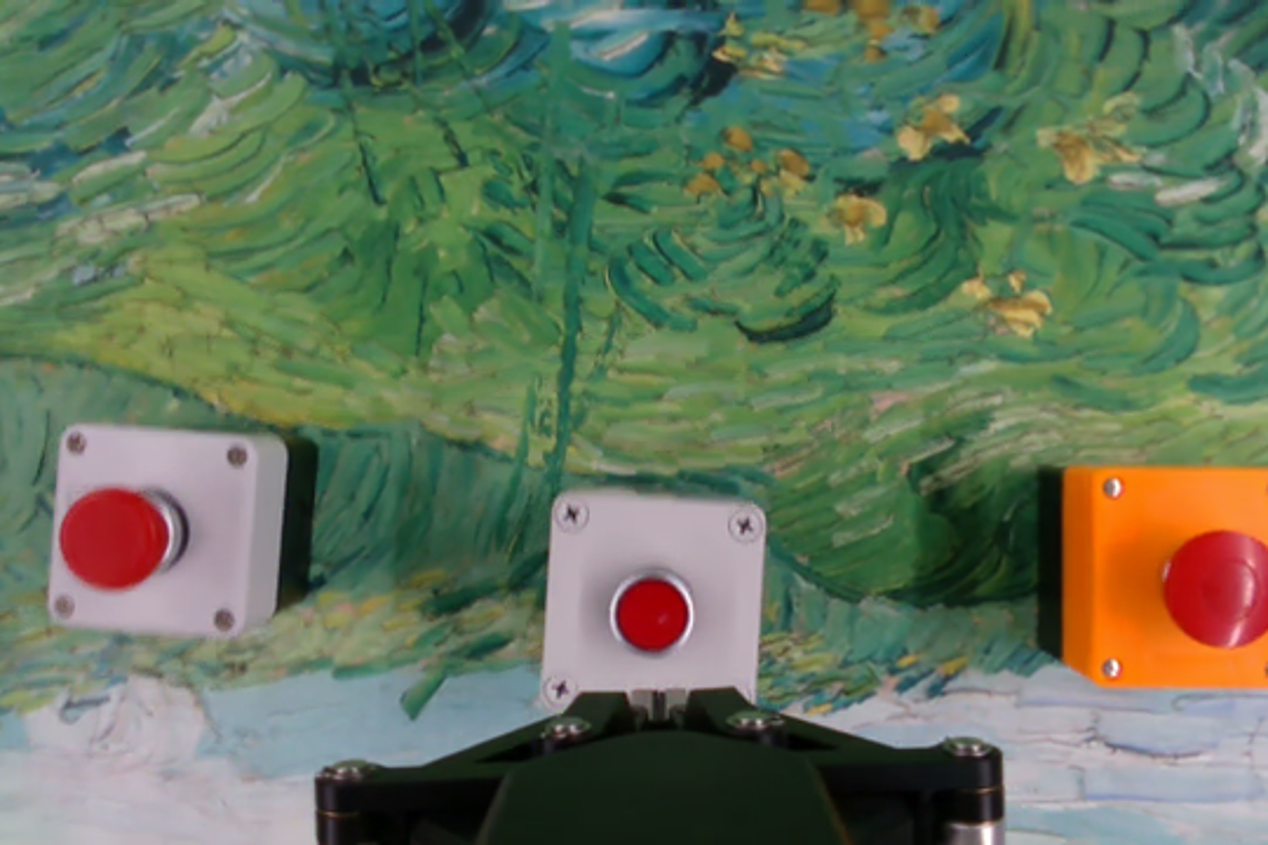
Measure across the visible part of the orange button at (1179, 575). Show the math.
Actual span ~ 7.8 cm
Opposite edges: (1179, 468), (1179, 686)
Span in the image = 686 - 468 = 218 px
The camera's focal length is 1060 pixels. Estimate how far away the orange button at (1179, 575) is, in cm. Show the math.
Depth = focal length * actual span / span in the image = 1060 * 7.8 / 218 = 37.9 cm
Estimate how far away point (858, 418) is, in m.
0.444
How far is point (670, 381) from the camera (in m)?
0.445
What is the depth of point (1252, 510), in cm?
37.9
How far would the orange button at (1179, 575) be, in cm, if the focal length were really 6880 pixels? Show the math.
Depth = focal length * actual span / span in the image = 6880 * 7.8 / 218 = 246.2 cm
